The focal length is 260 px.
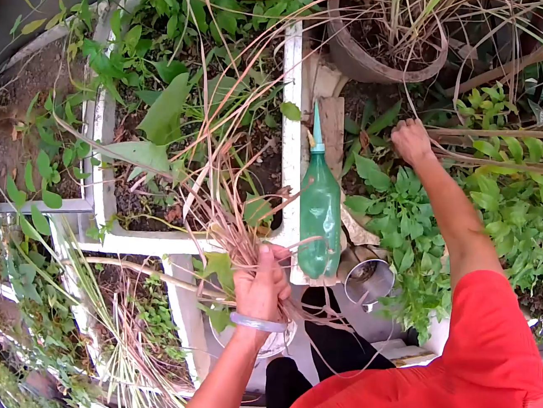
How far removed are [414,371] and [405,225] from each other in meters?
0.330

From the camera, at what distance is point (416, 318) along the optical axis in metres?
0.472

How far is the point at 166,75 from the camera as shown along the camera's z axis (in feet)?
1.153

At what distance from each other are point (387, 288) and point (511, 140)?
45.0cm

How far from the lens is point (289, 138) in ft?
1.400

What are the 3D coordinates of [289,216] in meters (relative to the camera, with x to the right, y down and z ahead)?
(0.032, 0.022, 0.451)

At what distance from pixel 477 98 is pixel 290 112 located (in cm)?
34.0

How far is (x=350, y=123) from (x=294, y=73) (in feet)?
0.756

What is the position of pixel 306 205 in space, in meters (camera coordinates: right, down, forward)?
(0.074, 0.004, 0.547)

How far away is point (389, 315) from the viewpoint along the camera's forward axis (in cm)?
51.9

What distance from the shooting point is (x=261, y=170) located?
49.6 centimetres

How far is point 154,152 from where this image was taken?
257 millimetres

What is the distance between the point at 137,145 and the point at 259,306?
22.3cm

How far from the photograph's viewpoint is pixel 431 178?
0.363 meters

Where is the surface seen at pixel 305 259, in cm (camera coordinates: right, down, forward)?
(7.4, 12.4, 55.7)

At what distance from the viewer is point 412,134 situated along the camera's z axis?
1.417ft

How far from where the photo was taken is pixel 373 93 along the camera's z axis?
62.5 cm
